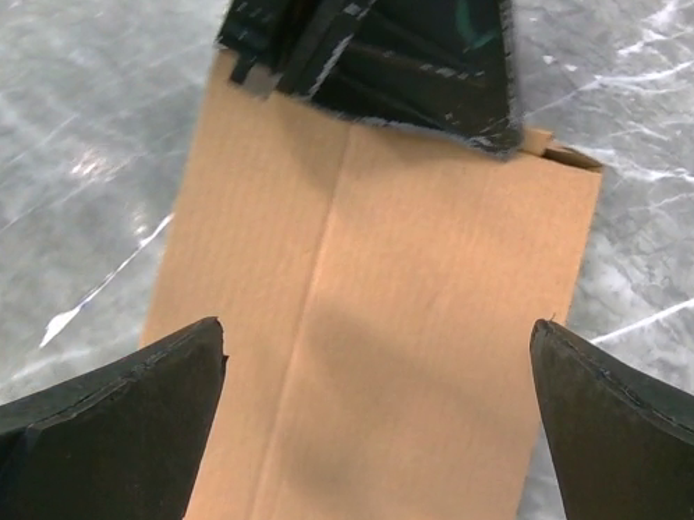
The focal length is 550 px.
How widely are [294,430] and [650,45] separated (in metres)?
0.22

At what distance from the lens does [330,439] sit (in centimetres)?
19.2

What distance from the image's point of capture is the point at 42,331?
26.5cm

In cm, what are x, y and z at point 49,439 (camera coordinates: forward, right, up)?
(7.9, -4.1, -2.5)

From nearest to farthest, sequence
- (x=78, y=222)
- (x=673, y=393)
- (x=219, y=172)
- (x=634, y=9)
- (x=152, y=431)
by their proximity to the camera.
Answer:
1. (x=673, y=393)
2. (x=152, y=431)
3. (x=219, y=172)
4. (x=634, y=9)
5. (x=78, y=222)

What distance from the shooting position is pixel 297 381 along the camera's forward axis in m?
0.19

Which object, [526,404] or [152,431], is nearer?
[152,431]

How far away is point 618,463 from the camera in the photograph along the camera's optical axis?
3.46 inches

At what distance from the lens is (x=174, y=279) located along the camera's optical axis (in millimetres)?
187

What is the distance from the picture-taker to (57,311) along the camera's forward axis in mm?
265

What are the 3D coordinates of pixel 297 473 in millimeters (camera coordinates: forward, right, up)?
(192, -17, -74)

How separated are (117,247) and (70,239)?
0.02 m

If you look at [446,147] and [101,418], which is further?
[446,147]

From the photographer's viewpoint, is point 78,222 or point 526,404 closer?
point 526,404

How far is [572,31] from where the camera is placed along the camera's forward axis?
23.8 cm

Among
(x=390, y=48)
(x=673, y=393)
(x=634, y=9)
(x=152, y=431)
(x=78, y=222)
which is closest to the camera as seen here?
(x=673, y=393)

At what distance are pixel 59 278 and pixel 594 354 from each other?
0.24m

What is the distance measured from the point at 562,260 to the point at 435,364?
59 mm

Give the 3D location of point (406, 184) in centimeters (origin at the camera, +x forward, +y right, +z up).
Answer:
(19.2, 2.1, 2.6)

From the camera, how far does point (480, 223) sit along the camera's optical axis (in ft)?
0.63

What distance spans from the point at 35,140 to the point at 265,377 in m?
0.17

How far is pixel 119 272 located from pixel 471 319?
0.17 meters

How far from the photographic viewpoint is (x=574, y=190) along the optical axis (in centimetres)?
19.1
